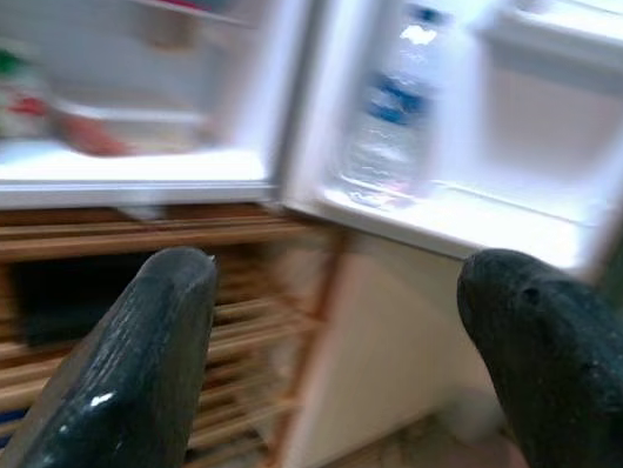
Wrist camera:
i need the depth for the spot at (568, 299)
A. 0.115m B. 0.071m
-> B. 0.071m
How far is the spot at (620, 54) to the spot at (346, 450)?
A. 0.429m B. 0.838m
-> B. 0.838m
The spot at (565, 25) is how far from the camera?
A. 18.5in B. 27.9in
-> A. 18.5in
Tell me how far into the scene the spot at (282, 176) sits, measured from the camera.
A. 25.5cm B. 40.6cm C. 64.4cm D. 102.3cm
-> C. 64.4cm
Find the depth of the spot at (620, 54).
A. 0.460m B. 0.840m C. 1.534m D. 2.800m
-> A. 0.460m
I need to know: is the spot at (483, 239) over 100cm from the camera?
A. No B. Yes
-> A. No
